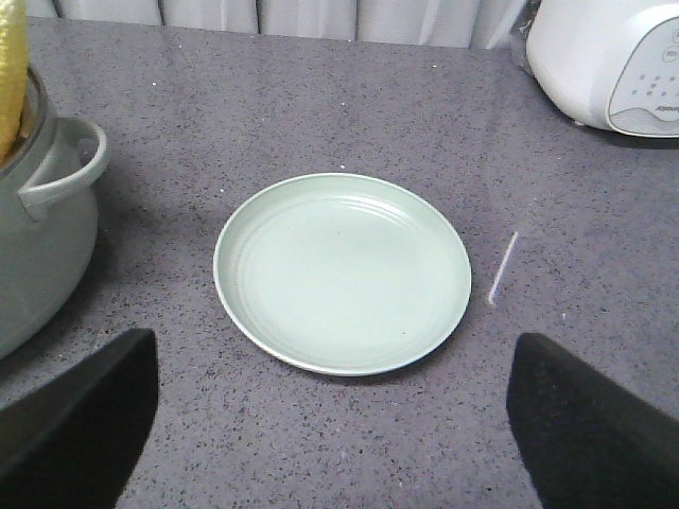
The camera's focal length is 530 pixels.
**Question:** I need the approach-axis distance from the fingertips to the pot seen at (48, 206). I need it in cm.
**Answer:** About 20.7cm, forward only.

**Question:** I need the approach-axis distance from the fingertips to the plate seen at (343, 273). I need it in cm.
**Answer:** About 28.2cm, forward only.

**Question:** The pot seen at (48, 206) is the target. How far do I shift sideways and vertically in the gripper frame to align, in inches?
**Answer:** The gripper should go 6.8in left and 1.0in down.

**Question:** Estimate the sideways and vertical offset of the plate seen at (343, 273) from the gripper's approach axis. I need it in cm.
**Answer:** The gripper should go 0.6cm right and 10.7cm down.

